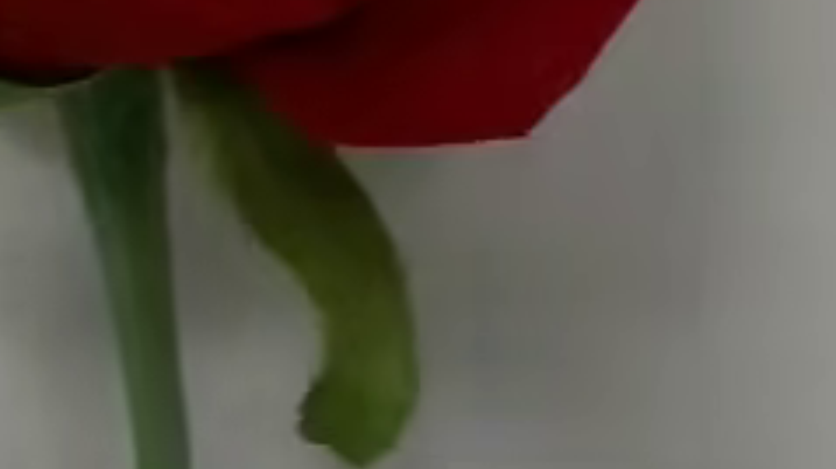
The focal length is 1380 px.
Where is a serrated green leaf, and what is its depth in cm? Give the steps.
Pixel: (365, 390)
Edge pixels: (264, 107), (389, 449)
Apparent span = sqrt((389 - 264)^2 + (449 - 107)^2) = 364 px
Physical span ≈ 2.5 cm
Depth = focal length * physical span / apparent span = 1380 * 2.5 / 364 = 9.5 cm
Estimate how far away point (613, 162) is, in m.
0.127
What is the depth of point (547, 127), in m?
0.128
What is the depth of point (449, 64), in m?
0.092
